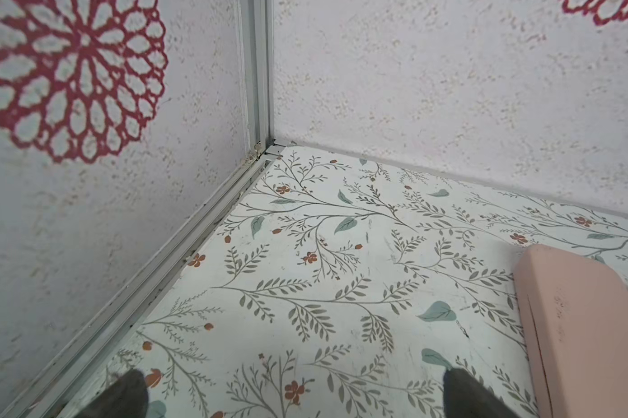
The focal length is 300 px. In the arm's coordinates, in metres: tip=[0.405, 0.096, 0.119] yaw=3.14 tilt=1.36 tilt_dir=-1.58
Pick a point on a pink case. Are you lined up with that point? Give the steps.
Pink case: pixel (615, 414)
Spot straight below the gripper: below the image
Offset right in the image ≈ 0.179 m
Offset up in the image ≈ 0.022 m
Image right, in the arm's axes = (cos(yaw), sin(yaw)) = (cos(3.14), sin(3.14)) = (-1.000, 0.002)
Image up, in the arm's axes = (-sin(yaw), cos(yaw)) = (-0.002, -1.000)
Move = offset right · image right + offset up · image up = 0.179 · (-1.000, 0.002) + 0.022 · (-0.002, -1.000) = (-0.179, -0.022) m
New position = tip + move = (0.405, 0.096) + (-0.179, -0.022) = (0.226, 0.074) m
Length of the move = √((-0.179)² + (-0.022)²) = 0.180 m
Lined up (within 0.02 m)? 0.180 ≥ 0.02, so no
